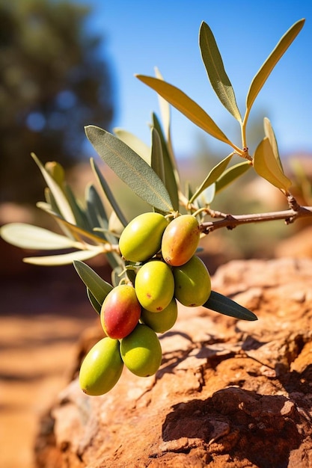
For a two-finger grasp, how wide is the ripening olive seen at (101, 367) (cm)?

1.6

Please determine how far apart the ripening olive seen at (101, 367) and the cluster of olive seen at (147, 299) are. Answer in cm.

3.4

how long is the thing, the cluster of olive seen at (147, 299)
Answer in cm.

7.7

